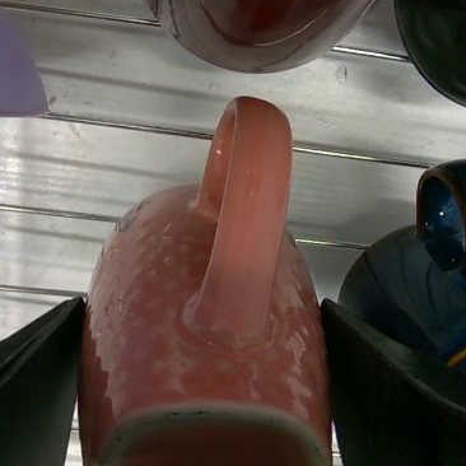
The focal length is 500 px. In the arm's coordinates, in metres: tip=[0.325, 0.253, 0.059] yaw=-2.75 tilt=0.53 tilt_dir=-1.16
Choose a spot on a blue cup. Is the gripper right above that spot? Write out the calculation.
Blue cup: pixel (450, 285)
Spot straight below the gripper: (198, 299)
Error right in the picture ≈ 0.064 m
Error up in the picture ≈ 0.014 m
Picture right, in the arm's axes = (cos(yaw), sin(yaw)) = (cos(-2.75), sin(-2.75)) = (-0.924, -0.382)
Picture up, in the arm's axes = (-sin(yaw), cos(yaw)) = (0.382, -0.924)
Move = error right × picture right + error up × picture up = 0.064 × (-0.924, -0.382) + 0.014 × (0.382, -0.924) = (-0.054, -0.037) m
Goal = tip + move = (0.325, 0.253) + (-0.054, -0.037) = (0.271, 0.216) m
Length of the move = √((-0.054)² + (-0.037)²) = 0.065 m
Lined up (within 0.02 m)? 0.065 ≥ 0.02, so no
